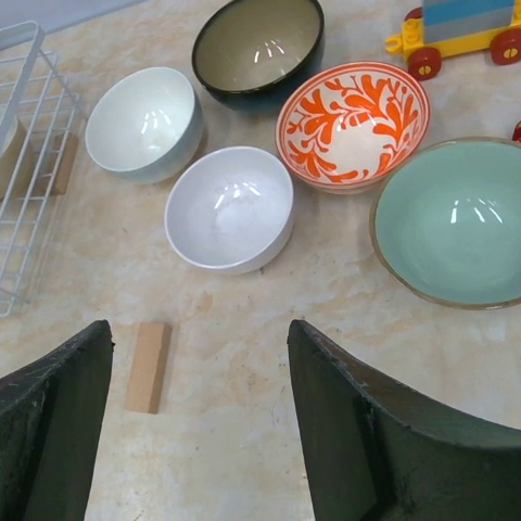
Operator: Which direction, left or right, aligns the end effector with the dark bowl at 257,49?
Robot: right
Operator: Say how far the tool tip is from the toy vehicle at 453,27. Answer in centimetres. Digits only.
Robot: 37.0
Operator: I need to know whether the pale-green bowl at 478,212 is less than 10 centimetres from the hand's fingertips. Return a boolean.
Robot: false
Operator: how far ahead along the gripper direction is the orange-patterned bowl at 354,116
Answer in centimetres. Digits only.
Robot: 27.3
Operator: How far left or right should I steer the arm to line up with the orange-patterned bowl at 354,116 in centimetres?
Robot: 12.6 to the right
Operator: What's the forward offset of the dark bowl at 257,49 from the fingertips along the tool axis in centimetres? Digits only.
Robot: 37.5
